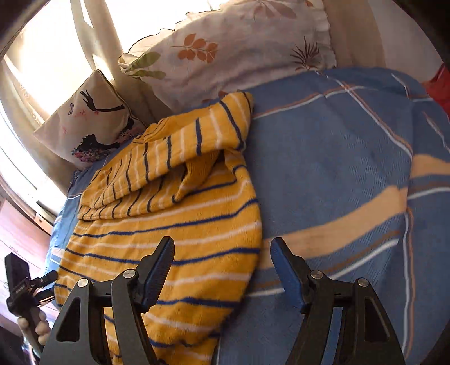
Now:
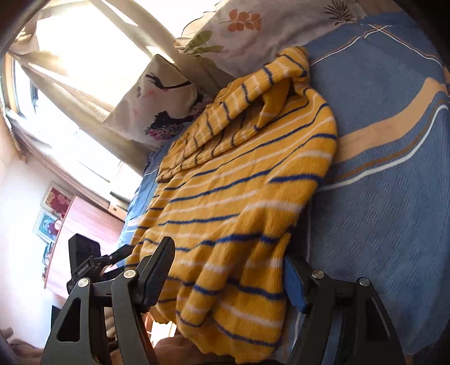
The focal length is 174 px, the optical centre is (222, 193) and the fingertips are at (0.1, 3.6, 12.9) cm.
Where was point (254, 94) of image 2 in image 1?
[177, 161]
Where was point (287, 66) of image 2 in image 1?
[222, 131]
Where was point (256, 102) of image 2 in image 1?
[178, 166]
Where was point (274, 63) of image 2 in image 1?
[211, 118]
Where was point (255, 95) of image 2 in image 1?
[178, 162]
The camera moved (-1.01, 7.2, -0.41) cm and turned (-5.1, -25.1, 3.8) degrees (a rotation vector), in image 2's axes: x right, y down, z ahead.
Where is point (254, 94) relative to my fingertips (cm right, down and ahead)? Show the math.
Same point in image 1: (177, 161)
Lens distortion: too large to triangulate
Estimated depth ≈ 18.8 cm
Right of the camera ≈ 4.0 cm
Down from the camera ≈ -12.4 cm
From the fingertips = (right, down, depth) - fingertips = (4.0, -12.4, 18.8) - (0.1, 3.6, 12.9) = (3.9, -16.0, 5.9) cm
Between the fingers? no
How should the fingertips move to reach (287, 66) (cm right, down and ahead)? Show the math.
Same point in image 1: (222, 131)
Lens distortion: too large to triangulate
Estimated depth ≈ 15.8 cm
Right of the camera ≈ 7.9 cm
Down from the camera ≈ -15.6 cm
From the fingertips = (right, down, depth) - fingertips = (7.9, -15.6, 15.8) - (0.1, 3.6, 12.9) = (7.8, -19.2, 2.9) cm
Between the fingers? no
